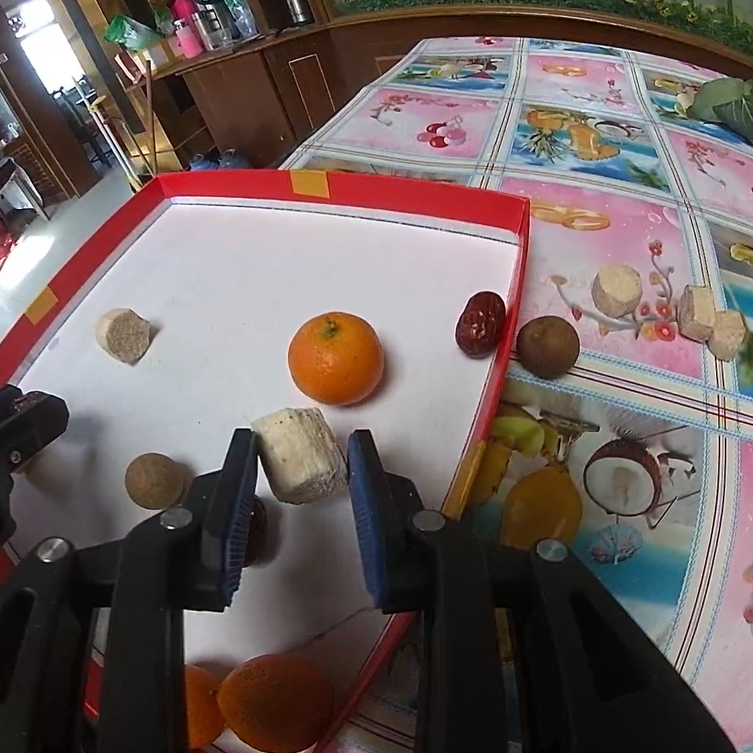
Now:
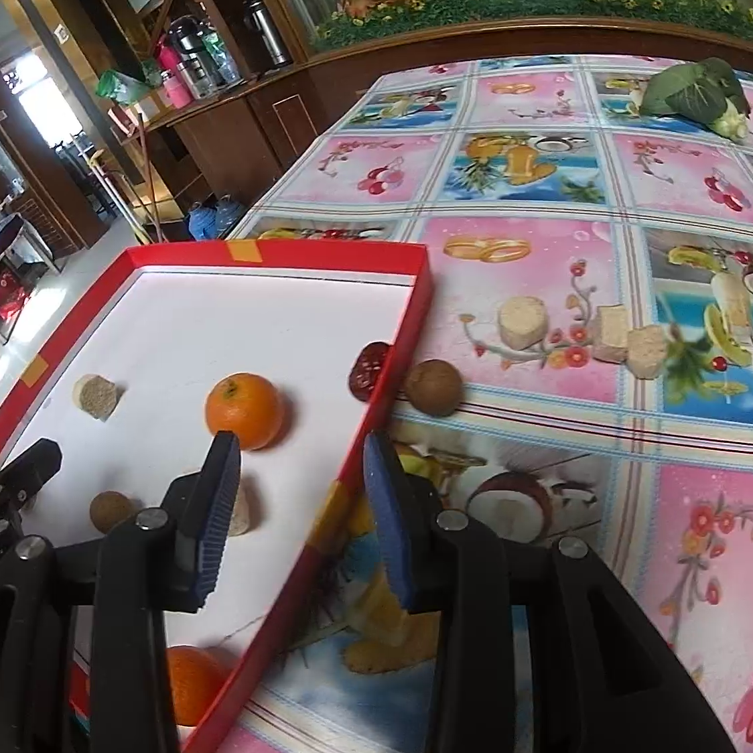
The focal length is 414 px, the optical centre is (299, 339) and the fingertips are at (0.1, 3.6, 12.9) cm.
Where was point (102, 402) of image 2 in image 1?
[132, 343]
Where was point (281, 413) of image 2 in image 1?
[382, 363]
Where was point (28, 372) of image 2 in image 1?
[33, 308]
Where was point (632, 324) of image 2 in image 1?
[714, 306]
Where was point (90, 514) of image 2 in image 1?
[126, 481]
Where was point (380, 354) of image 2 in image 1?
[492, 304]
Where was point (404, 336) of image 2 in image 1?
[517, 288]
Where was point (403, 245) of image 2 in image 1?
[499, 194]
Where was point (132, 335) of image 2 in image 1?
[165, 270]
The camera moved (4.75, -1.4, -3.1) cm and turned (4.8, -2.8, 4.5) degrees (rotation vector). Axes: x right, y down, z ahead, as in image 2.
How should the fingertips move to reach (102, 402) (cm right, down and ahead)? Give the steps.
Match in image 1: (132, 343)
Lens distortion: too large to triangulate
Depth by eye: about 23.3 cm
Right of the camera: about -12.2 cm
Down from the camera: about 3.9 cm
From the fingertips = (right, down, depth) - fingertips = (-12.2, 3.9, 23.3) - (0.1, 3.6, 12.9) = (-12.3, 0.3, 10.4) cm
Between the fingers? no
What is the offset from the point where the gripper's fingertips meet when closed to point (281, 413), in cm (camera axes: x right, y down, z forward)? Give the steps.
Match in image 1: (382, 363)
Lens distortion: small
Corrected for the turn = (382, 363) rotated by (-4.8, 2.8, -4.5) degrees = (407, 391)
Shift in x = 407 - 281 = 126 px
Pixels from centre = 407 - 299 = 108 px
Depth = (focal length * move right - pixels from centre * move ahead) / shift = (414 * 4.75 - 108 * (-3.1)) / 126 = (1966.5 - (-334.8)) / 126 = 2301.3 / 126 = 18.3 cm
Right of the camera = (x - centre x) * depth / focal length = (281 - 299) * 18.3 / 414 = -0.8 cm
Down from the camera = (y - centre y) * depth / focal length = (413 - 339) * 18.3 / 414 = 3.3 cm
From the fingertips = (right, down, depth) - fingertips = (-0.8, 3.3, 18.3) - (0.1, 3.6, 12.9) = (-0.9, -0.3, 5.4) cm
Between the fingers? no
